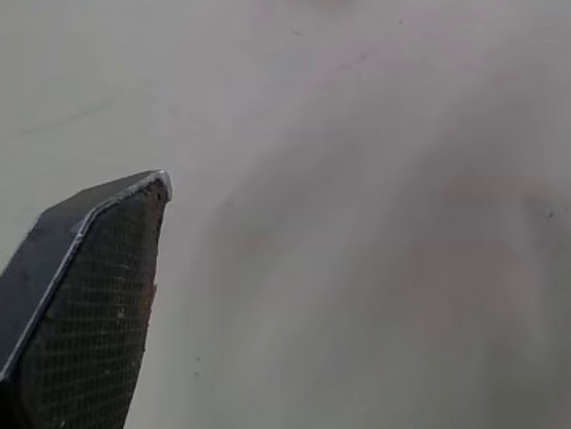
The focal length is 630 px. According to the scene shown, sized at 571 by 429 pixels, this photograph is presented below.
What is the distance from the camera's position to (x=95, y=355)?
75 mm

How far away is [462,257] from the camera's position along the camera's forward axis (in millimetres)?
136

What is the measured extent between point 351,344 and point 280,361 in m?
0.015

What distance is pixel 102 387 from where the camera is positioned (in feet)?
0.251

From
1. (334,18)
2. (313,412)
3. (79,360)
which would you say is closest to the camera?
(79,360)

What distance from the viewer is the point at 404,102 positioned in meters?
0.157

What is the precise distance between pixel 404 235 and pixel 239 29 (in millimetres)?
82

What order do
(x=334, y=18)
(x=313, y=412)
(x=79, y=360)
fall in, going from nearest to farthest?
(x=79, y=360) < (x=313, y=412) < (x=334, y=18)

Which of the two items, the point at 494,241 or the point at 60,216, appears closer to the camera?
the point at 60,216

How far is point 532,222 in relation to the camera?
134 mm

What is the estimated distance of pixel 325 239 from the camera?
146mm

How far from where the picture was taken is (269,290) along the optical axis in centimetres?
14.3

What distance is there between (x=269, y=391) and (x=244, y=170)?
0.055 metres

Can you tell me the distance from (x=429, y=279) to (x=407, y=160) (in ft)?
0.101

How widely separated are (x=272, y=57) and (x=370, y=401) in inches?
3.78

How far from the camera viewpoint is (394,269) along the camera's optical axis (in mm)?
138

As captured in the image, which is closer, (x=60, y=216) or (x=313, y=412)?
(x=60, y=216)

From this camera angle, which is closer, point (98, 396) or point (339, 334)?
point (98, 396)

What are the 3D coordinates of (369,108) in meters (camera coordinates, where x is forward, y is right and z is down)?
(0.159, 0.022, -0.028)

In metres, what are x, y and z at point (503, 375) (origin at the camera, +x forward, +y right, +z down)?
(0.121, 0.042, 0.031)

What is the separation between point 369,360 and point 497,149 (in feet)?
0.189

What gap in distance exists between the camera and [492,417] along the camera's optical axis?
0.118 meters

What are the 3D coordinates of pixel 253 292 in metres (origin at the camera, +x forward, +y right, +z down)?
(0.143, -0.007, 0.017)
